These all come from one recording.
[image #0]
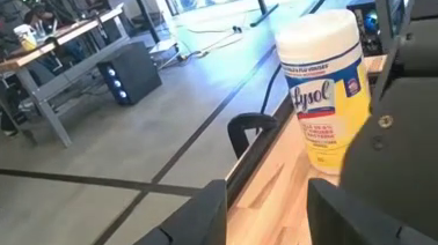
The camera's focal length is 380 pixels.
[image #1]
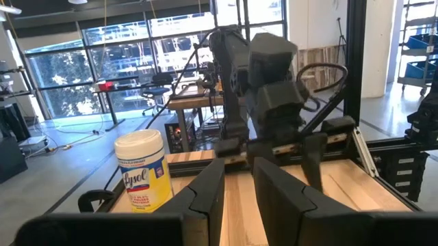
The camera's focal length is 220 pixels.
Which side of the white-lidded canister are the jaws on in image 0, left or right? left
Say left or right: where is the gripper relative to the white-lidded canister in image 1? right
